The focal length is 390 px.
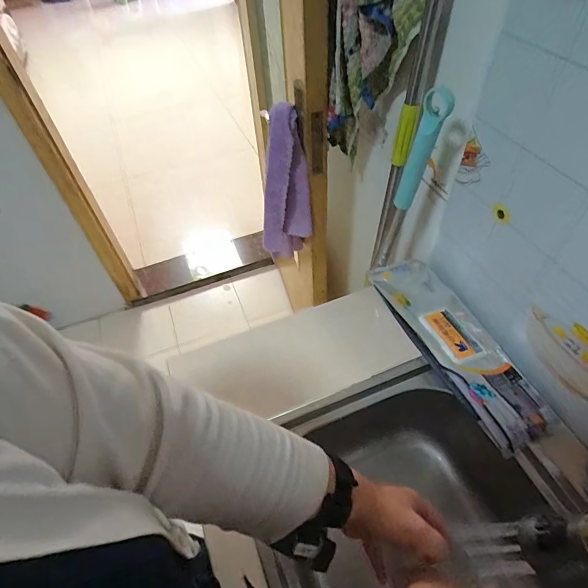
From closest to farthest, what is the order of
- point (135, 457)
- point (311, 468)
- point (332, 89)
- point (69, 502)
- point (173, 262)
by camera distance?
1. point (69, 502)
2. point (135, 457)
3. point (311, 468)
4. point (332, 89)
5. point (173, 262)

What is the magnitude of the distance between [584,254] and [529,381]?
214 mm

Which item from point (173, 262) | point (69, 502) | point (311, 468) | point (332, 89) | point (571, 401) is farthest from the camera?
point (173, 262)

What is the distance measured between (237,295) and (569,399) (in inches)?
61.32

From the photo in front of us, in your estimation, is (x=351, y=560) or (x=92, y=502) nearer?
(x=92, y=502)

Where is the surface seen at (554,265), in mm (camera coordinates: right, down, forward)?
(313, -34, 473)

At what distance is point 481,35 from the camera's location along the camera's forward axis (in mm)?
465

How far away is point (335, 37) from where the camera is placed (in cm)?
59.4

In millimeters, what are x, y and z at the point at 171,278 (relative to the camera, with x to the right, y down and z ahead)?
(-624, -80, 2013)

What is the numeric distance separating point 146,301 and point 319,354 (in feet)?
4.687

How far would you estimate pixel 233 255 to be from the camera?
2103 millimetres

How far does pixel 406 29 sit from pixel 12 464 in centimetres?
60.0

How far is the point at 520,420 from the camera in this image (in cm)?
53.2

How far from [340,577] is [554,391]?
0.467 m

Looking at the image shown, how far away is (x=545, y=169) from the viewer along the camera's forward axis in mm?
457

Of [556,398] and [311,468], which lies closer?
[311,468]

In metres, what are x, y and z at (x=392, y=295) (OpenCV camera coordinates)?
(0.170, 0.002, 0.682)

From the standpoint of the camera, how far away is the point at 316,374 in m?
0.692

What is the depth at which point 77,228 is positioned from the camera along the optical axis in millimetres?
2141

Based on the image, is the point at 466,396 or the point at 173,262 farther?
the point at 173,262

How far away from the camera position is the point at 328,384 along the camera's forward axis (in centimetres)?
68.3

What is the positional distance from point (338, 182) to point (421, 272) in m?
0.297

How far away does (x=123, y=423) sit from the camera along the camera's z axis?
0.910 feet
